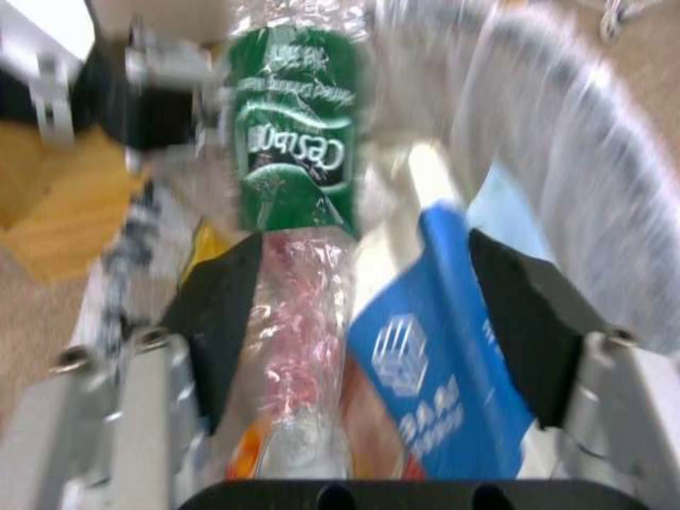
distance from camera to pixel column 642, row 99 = 28.6 inches
